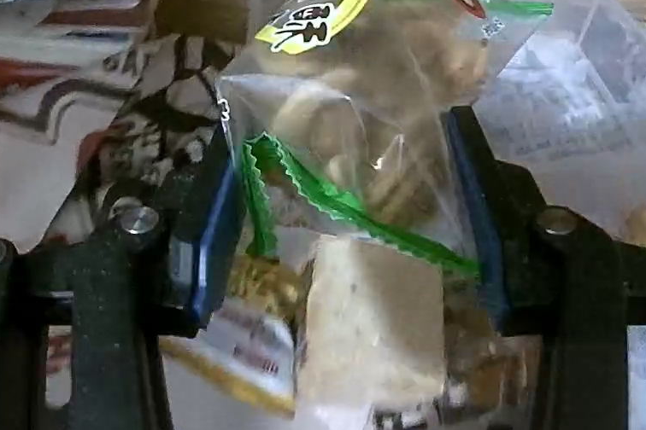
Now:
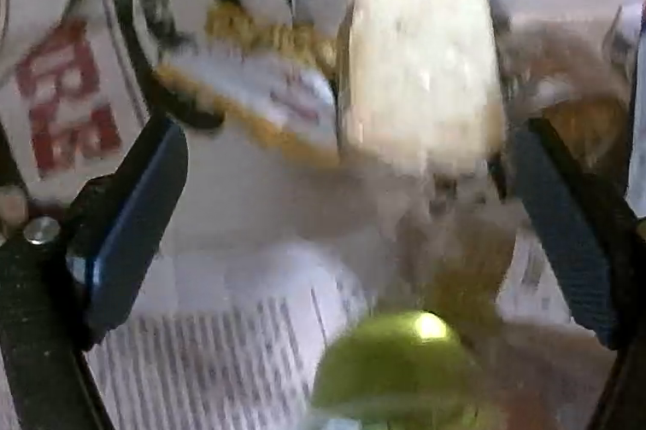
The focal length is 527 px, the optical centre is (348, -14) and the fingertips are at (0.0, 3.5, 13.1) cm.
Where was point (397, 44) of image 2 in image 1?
[352, 304]
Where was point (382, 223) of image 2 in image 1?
out of view
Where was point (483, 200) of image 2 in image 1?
[423, 426]
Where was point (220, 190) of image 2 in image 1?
[190, 412]
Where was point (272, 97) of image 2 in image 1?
[235, 350]
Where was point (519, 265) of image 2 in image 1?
out of view
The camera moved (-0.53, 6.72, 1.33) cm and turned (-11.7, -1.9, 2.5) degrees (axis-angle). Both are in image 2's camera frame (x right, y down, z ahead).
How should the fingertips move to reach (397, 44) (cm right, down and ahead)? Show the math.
In image 1: (352, 304)
Lens distortion: too large to triangulate
Depth ≈ 18.8 cm
Right of the camera = (x - centre x) × depth / focal length = (397 - 348) × 18.8 / 527 = 1.7 cm
Down from the camera = (y - centre y) × depth / focal length = (44 - (-14)) × 18.8 / 527 = 2.1 cm
Offset = (right, down, depth) - fingertips = (1.7, 2.1, 18.8) - (0.0, 3.5, 13.1) = (1.7, -1.4, 5.7) cm
Between the fingers? no
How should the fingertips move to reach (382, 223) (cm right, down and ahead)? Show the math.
In image 1: out of view, so can't triangulate
Depth ≈ 17.5 cm
Right of the camera ≈ 1.2 cm
Down from the camera ≈ 8.5 cm
Offset = (right, down, depth) - fingertips = (1.2, 8.5, 17.5) - (0.0, 3.5, 13.1) = (1.2, 5.0, 4.4) cm
Between the fingers? no
